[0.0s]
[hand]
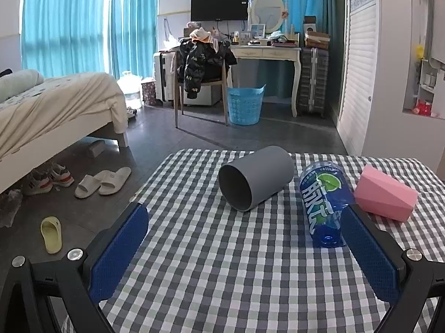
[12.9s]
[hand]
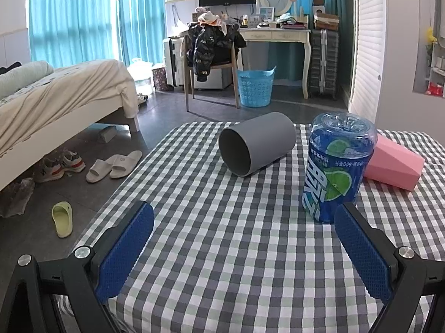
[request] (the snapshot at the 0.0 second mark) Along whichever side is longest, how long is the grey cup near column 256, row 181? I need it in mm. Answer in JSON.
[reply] {"result_mm": 118}
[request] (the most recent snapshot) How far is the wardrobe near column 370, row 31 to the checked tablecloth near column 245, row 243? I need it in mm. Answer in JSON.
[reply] {"result_mm": 1553}
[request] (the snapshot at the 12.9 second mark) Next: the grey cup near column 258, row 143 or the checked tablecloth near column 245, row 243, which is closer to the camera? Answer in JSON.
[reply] {"result": "checked tablecloth"}
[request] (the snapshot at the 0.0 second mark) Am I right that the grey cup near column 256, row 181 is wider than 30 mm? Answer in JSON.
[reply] {"result": true}
